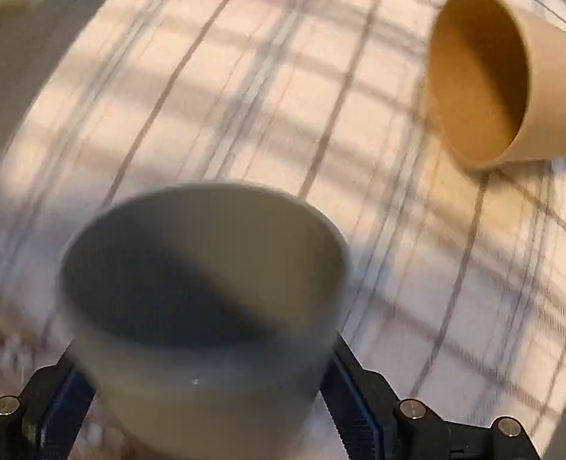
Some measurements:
<question>Give me the depth of the plaid-covered table at pixel (269, 89).
(A) 174mm
(B) 359mm</question>
<answer>(A)</answer>
<question>What's the camera's distance to the surface at (150, 89)?
(A) 101mm
(B) 174mm</question>
<answer>(B)</answer>
<question>Looking at this photo, what's the depth of the surface at (411, 181)?
(A) 165mm
(B) 597mm
(C) 87mm
(D) 314mm</question>
<answer>(A)</answer>
<question>depth of the surface at (138, 146)
(A) 166mm
(B) 118mm</question>
<answer>(A)</answer>
<question>The surface at (165, 179) — depth?
(A) 250mm
(B) 588mm
(C) 383mm
(D) 163mm</question>
<answer>(D)</answer>
<question>Distance of the surface at (411, 181) relative to the surface at (90, 163)?
(A) 249mm
(B) 99mm
(C) 157mm
(D) 394mm</question>
<answer>(C)</answer>
